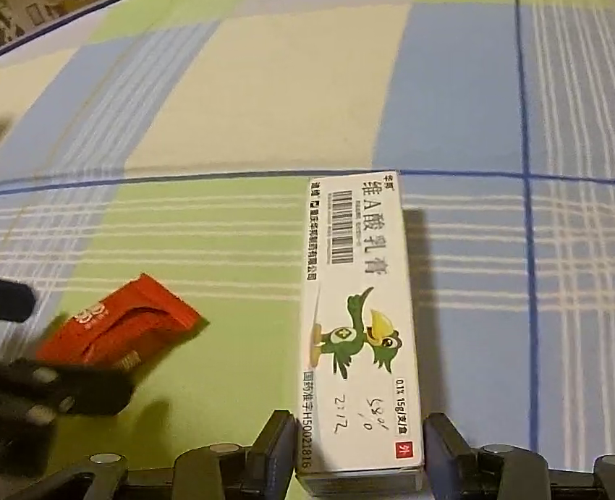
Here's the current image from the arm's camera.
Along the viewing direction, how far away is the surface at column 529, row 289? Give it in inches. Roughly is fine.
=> Looks like 8 in.
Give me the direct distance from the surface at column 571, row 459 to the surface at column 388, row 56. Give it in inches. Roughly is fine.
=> It comes to 10 in.
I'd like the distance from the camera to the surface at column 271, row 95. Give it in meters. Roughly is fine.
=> Depth: 0.32 m.
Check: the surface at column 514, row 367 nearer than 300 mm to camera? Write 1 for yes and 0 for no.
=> 1
